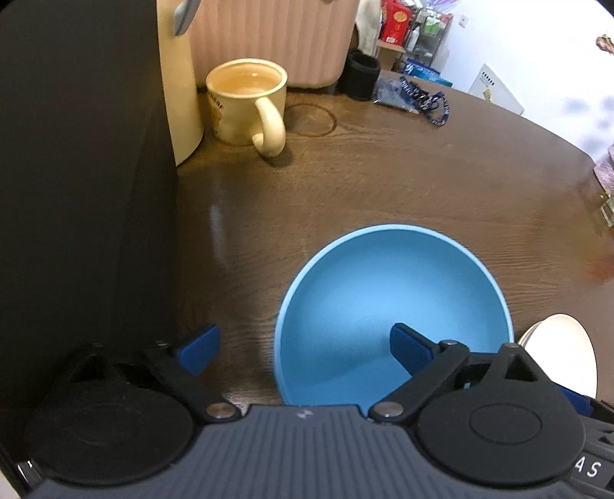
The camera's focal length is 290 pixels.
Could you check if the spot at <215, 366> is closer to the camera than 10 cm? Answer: No
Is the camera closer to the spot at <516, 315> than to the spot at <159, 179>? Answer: No
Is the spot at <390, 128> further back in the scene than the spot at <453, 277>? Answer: Yes
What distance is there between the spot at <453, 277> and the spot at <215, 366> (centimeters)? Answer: 20.0
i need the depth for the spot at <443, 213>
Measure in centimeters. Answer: 33.0
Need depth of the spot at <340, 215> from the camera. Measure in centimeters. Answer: 30.7
